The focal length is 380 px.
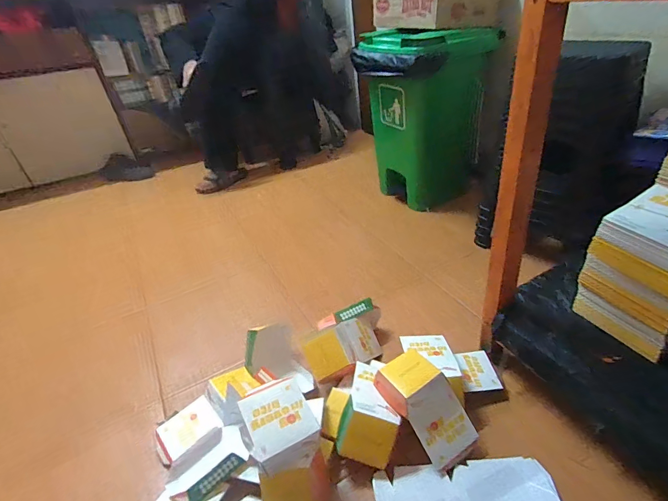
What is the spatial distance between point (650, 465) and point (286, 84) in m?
2.071

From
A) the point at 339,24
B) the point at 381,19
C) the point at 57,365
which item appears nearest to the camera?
the point at 57,365

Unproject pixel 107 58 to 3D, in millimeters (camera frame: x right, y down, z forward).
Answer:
(-1168, -1003, 2105)

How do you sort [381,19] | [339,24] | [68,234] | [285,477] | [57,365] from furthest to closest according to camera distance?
1. [339,24]
2. [68,234]
3. [381,19]
4. [57,365]
5. [285,477]

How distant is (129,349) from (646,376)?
47.97 inches

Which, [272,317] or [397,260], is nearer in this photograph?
[272,317]

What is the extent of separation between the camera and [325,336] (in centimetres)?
84.9

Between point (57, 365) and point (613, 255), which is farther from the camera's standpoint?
point (57, 365)

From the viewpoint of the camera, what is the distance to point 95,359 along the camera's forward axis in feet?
3.607

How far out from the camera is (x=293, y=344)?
954mm

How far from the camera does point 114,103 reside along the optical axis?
2.235 metres

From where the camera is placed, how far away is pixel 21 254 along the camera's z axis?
177.0 centimetres

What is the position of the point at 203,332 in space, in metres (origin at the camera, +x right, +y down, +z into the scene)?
(-0.366, 0.233, 1.121)

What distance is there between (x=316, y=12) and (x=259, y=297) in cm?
173.2

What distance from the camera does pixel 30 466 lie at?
86.9 cm

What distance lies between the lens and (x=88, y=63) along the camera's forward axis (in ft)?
6.889

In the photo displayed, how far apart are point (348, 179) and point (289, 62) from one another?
72.3 cm

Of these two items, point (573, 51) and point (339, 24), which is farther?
point (339, 24)

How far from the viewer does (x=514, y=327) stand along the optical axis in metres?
0.763

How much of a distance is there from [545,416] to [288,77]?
1.932 m

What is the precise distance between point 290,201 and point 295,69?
30.83 inches

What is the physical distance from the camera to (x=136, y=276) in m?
1.416

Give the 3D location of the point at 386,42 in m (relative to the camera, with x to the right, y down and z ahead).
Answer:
(0.186, -0.716, 1.290)
